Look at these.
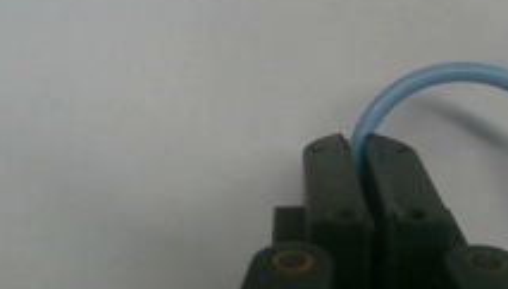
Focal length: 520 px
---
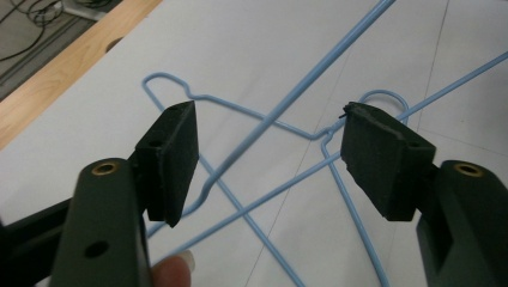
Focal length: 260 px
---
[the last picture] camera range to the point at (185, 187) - 95 mm
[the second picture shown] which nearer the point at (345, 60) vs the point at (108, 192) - The point at (108, 192)
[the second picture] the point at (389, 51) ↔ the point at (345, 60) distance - 53 mm
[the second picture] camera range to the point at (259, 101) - 289 mm
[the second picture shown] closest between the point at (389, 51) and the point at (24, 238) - The point at (24, 238)
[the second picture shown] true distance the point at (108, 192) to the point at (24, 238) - 23 mm
